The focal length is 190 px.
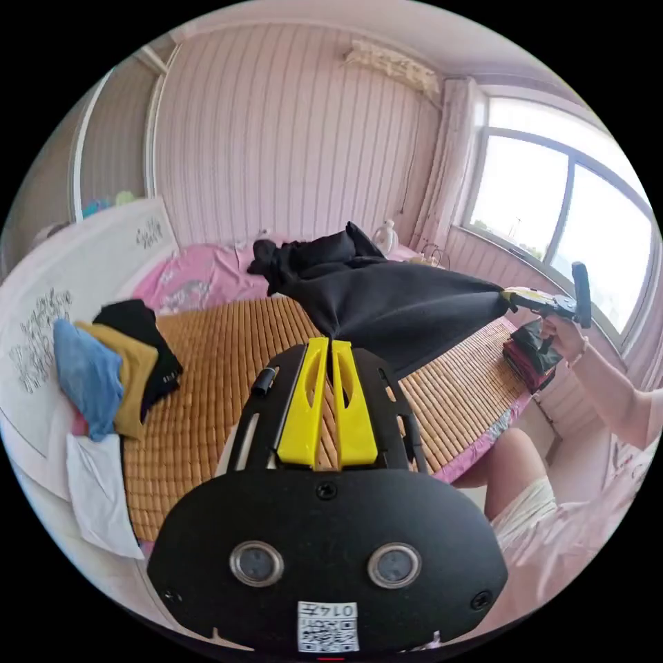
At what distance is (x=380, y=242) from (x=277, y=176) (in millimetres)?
1344

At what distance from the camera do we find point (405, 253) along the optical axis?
2.00 meters

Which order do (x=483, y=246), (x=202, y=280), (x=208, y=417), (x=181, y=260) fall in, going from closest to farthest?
(x=208, y=417)
(x=202, y=280)
(x=181, y=260)
(x=483, y=246)

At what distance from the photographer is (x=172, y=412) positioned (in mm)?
484

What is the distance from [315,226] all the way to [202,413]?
7.566 ft

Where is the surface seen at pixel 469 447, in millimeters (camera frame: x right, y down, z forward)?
(470, 377, 512)

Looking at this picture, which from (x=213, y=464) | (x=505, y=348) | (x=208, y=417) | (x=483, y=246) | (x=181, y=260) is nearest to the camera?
(x=213, y=464)

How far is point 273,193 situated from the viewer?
5.647 ft

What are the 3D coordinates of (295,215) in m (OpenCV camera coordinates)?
(-0.440, -1.436, 1.979)

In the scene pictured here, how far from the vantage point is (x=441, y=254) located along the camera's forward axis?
237.7 centimetres

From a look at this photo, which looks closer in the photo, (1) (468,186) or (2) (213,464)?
(2) (213,464)

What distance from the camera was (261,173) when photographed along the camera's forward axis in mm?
1521

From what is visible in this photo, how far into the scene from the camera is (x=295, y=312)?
960 mm

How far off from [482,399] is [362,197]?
2.47 meters

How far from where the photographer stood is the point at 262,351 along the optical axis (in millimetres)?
742

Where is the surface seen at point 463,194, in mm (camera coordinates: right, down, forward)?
(1741, -1934, 1828)

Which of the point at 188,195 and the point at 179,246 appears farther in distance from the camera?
the point at 179,246

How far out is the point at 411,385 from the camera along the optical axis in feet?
2.29

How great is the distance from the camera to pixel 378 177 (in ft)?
6.27

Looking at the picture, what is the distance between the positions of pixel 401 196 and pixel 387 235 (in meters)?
1.26

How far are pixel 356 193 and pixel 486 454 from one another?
8.826 ft

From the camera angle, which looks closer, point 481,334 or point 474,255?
point 481,334

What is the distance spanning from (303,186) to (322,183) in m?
0.22
